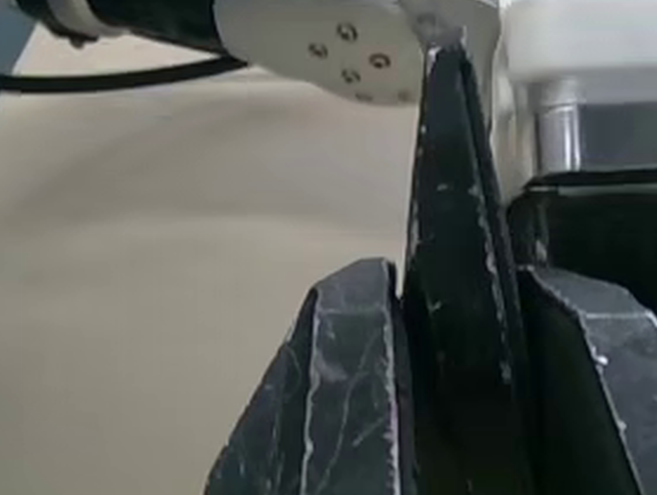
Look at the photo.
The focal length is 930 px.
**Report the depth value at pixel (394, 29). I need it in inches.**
About 9.0 inches

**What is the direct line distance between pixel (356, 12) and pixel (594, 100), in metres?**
About 0.116 metres

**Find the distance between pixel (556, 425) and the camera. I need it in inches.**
About 3.1 inches

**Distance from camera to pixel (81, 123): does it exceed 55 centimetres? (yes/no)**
No

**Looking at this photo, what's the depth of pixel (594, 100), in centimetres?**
About 12.3 centimetres

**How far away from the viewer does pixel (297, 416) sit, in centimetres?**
About 7.0 centimetres

